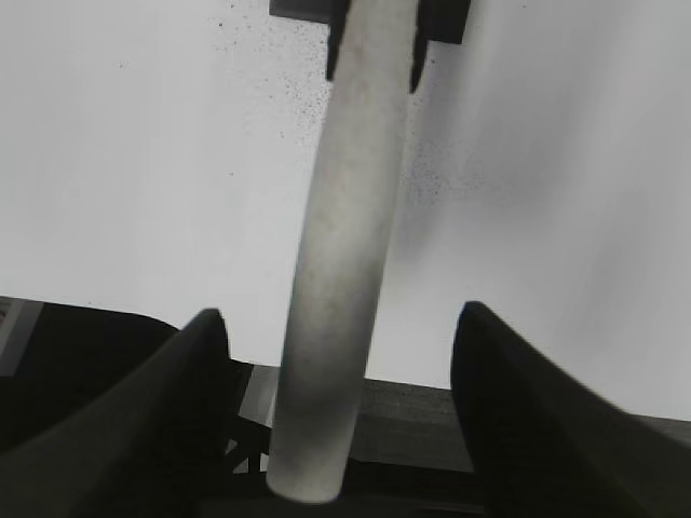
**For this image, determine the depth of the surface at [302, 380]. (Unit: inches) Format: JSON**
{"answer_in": 4.4}

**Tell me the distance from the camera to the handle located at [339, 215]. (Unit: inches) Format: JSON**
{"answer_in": 3.8}

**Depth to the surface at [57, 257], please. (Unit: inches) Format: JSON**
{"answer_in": 10.7}

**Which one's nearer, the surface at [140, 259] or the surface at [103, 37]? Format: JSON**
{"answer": "surface at [103, 37]"}

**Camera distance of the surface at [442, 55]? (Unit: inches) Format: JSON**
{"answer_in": 8.7}

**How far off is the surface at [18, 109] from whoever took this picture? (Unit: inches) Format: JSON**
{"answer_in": 9.3}

